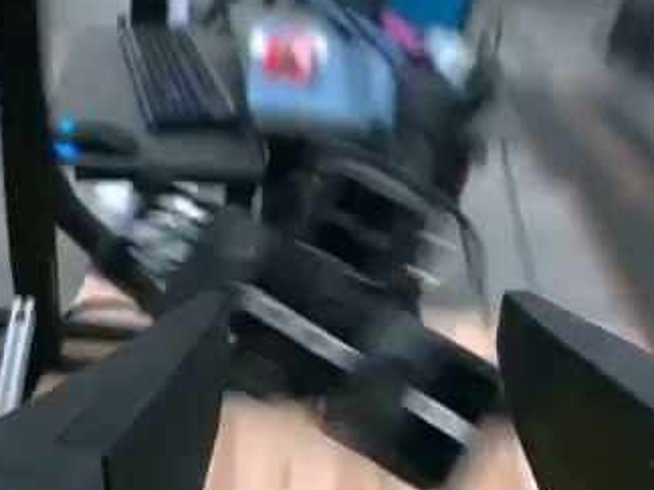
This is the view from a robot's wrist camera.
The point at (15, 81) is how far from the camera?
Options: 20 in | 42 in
20 in
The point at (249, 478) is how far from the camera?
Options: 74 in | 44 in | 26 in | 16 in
26 in
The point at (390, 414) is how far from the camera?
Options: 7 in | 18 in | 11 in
11 in
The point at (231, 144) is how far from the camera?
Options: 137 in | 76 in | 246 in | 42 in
42 in
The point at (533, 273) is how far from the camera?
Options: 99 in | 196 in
99 in
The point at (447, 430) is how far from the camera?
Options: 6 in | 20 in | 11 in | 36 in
11 in
